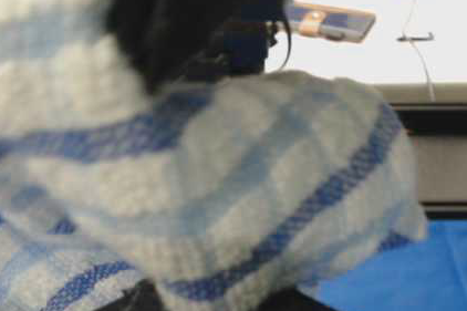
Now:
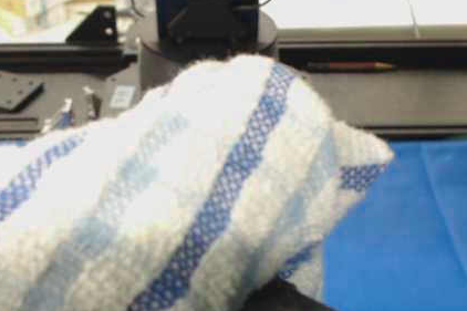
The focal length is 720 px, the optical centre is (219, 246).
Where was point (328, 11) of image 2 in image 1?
[336, 68]
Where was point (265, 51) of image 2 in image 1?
hidden
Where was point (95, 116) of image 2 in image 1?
hidden
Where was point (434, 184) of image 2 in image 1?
[459, 270]
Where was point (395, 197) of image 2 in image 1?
[417, 286]
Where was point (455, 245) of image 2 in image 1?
out of view
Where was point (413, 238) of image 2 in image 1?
out of view
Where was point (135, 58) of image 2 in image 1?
hidden
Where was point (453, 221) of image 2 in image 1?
out of view
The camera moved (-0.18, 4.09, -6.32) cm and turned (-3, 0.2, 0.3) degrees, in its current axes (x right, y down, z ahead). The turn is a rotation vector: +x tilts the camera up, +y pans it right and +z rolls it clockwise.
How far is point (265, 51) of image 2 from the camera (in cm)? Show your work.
Match in image 1: hidden, so can't triangulate
Depth by eye ~ 59.2 cm
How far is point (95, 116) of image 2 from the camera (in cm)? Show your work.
Match in image 1: hidden, so can't triangulate
Depth by eye ~ 66.9 cm
